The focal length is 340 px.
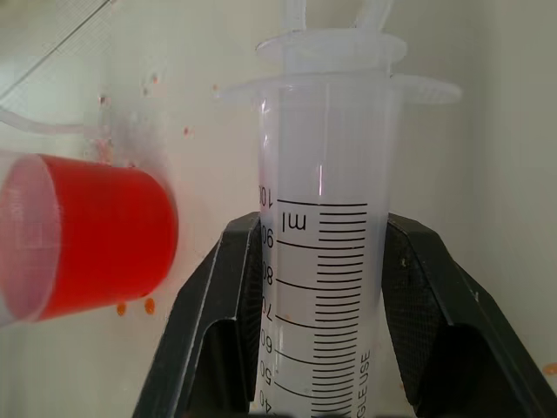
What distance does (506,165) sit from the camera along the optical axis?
0.106 metres

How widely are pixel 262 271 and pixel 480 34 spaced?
10.2 cm

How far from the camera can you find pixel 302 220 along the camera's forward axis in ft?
0.264

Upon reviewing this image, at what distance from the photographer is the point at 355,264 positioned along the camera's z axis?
8.1cm

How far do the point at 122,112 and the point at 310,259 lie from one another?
0.650 feet

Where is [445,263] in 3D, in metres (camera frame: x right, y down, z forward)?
(0.034, 0.011, 0.067)

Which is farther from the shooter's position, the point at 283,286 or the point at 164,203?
the point at 164,203

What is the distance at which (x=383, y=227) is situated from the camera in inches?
3.31

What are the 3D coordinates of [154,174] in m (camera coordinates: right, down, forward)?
(-0.073, -0.021, 0.209)

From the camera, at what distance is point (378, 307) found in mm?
91

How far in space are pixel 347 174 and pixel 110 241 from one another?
0.463 feet

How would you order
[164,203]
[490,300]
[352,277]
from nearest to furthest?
[490,300], [352,277], [164,203]

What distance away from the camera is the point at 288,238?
83 mm

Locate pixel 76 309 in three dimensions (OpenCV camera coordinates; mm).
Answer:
(-104, 53, 179)

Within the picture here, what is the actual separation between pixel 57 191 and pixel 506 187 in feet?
0.599

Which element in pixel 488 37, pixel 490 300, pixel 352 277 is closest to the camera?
pixel 490 300

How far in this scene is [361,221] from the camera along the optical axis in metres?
0.080

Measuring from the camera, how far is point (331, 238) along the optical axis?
3.12 inches

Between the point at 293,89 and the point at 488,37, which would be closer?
the point at 293,89

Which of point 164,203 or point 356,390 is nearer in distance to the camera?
point 356,390

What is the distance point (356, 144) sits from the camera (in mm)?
77
